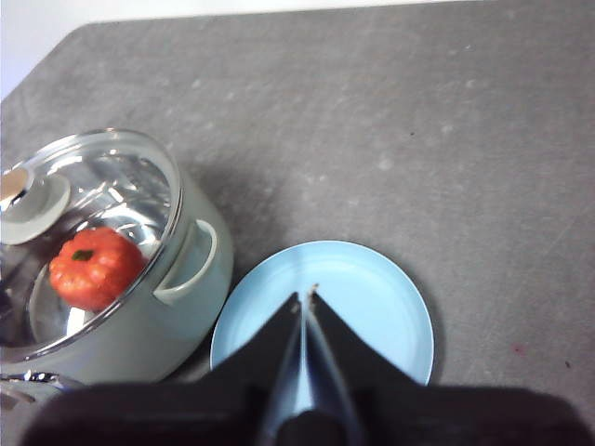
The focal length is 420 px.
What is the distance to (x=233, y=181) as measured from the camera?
0.544 meters

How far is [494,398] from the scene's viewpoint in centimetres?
5.6

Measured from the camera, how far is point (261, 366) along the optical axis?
0.275 feet

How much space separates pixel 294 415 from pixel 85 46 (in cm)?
100.3

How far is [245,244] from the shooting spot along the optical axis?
1.578 ft

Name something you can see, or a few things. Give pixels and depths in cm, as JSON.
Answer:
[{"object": "blue plate", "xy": [381, 297], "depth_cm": 39.8}, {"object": "pumpkin", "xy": [96, 268], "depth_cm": 37.3}]

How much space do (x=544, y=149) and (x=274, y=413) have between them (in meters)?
0.469

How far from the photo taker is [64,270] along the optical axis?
1.237ft

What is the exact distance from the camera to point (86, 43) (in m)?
0.894

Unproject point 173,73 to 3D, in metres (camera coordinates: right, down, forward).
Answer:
(-0.229, -0.258, 0.731)

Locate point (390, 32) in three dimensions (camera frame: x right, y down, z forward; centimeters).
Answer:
(13.1, -28.8, 64.1)

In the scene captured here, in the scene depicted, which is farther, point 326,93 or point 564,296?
point 326,93

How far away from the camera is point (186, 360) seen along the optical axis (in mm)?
415

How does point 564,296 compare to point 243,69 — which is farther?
point 243,69

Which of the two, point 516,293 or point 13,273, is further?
point 13,273

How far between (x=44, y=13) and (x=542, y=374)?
45.44 inches

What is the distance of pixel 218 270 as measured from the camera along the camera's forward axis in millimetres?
392

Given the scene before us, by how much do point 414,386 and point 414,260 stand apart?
37.3 centimetres
